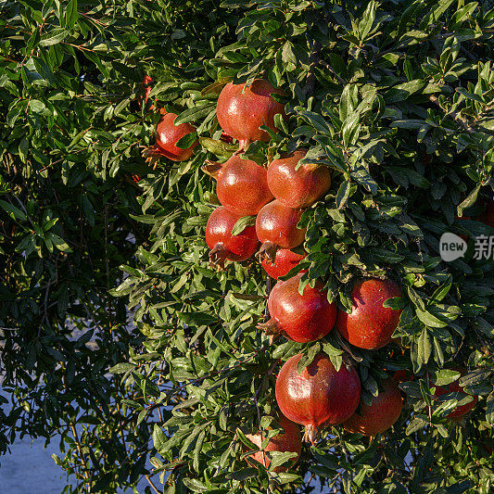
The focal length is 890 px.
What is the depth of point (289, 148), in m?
0.887
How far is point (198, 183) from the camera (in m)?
1.059
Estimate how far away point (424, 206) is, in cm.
98.0
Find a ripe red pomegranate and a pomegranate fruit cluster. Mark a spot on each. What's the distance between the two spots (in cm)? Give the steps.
Ripe red pomegranate: at (317, 393), depth ≈ 86.4 cm
Pomegranate fruit cluster: at (259, 186), depth ≈ 91.5 cm
Offset across the image ≈ 21.2 cm
Depth offset = 91.5 - 86.4 = 5.1 cm
Straight-line distance = √(offset across the image² + depth offset²) = √(21.2² + 5.1²) = 21.8 cm
